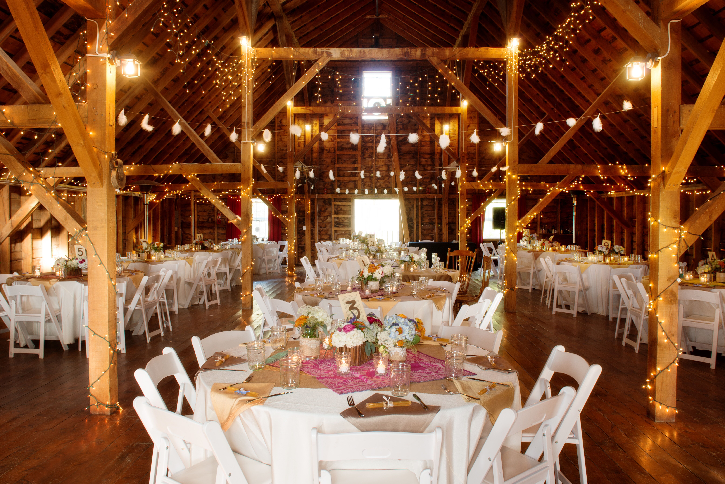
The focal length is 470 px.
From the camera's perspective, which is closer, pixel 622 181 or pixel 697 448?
pixel 697 448

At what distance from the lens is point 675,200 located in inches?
153

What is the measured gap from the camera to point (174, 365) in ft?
8.79

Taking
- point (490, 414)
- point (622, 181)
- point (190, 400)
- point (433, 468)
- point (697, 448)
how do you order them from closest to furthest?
point (433, 468) < point (490, 414) < point (190, 400) < point (697, 448) < point (622, 181)

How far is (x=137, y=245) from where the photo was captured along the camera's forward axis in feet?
41.7

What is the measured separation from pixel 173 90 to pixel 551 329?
803cm

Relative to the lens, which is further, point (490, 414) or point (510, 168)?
point (510, 168)

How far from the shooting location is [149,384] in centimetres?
225

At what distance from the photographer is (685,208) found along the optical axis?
34.0ft

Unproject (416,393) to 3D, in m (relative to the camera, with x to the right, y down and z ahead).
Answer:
(0.26, 0.73, 2.26)

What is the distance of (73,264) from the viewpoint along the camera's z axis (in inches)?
246

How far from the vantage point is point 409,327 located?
2620mm

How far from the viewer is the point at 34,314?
5505 mm

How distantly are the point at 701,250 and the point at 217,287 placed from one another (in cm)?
1029

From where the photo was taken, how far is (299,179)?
15040mm

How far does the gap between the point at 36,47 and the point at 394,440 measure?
3695mm

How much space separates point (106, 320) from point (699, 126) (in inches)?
198

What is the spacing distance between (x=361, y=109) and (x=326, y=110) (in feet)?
5.62

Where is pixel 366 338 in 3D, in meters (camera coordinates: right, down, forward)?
(0.02, 0.55, 2.66)

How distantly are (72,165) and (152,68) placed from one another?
2879 millimetres

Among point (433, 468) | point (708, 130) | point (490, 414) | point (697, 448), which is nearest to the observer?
point (433, 468)

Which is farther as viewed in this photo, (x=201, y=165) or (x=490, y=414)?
(x=201, y=165)

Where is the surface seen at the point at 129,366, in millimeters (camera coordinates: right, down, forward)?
(-2560, 1364, 5199)
